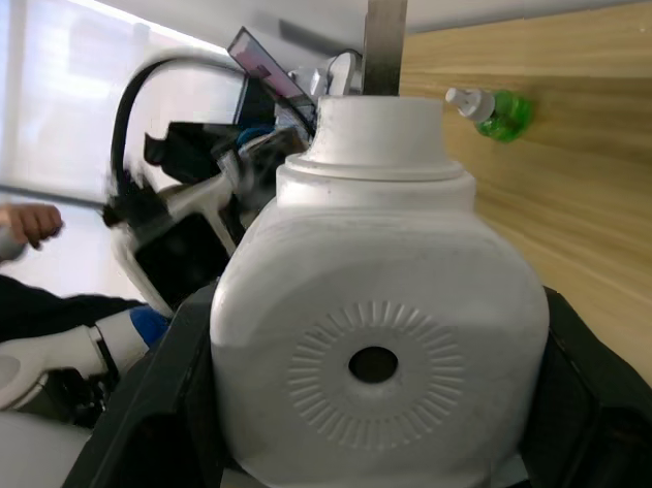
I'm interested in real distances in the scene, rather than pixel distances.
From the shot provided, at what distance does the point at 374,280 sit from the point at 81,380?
13.90 inches

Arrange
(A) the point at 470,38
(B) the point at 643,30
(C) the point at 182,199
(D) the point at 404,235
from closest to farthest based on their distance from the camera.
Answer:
1. (D) the point at 404,235
2. (C) the point at 182,199
3. (B) the point at 643,30
4. (A) the point at 470,38

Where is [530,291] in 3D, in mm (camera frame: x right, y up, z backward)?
(33, -8, -64)

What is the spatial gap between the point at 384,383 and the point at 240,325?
0.027 metres

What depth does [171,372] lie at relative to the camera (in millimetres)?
62

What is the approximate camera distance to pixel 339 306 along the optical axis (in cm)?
6.3

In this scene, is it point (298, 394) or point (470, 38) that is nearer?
point (298, 394)

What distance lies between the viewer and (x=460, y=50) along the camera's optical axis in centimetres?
48.6

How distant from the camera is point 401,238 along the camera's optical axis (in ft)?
0.204

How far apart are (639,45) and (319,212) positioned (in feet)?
1.179

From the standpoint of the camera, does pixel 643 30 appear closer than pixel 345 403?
No

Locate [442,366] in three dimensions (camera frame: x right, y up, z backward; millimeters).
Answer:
(19, -20, -67)

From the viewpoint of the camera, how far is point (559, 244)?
0.329 meters

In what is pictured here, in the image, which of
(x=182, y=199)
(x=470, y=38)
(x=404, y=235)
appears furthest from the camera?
(x=470, y=38)

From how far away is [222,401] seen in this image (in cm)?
6.9

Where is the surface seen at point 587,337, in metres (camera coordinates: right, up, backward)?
(0.044, -0.016, -0.067)

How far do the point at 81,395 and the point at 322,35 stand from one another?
0.885m

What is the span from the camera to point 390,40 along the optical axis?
73mm

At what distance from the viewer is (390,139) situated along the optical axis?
65mm

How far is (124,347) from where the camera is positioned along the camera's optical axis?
34.8 centimetres

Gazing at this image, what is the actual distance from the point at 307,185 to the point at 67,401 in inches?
13.72
